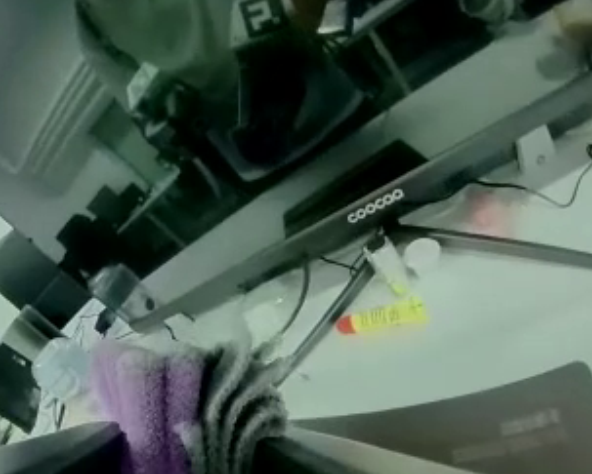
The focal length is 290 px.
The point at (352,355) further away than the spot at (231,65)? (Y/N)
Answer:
Y.
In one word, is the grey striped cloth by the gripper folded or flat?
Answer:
Folded
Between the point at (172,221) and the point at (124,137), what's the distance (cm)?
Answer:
8.1
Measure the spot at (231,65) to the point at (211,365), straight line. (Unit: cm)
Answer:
17.4
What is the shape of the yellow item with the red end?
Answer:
A short cylinder or tube
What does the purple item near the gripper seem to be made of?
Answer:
It seems to be made of soft, fuzzy fabric.
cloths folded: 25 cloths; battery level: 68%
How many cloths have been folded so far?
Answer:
So far, 25 cloths have been folded.
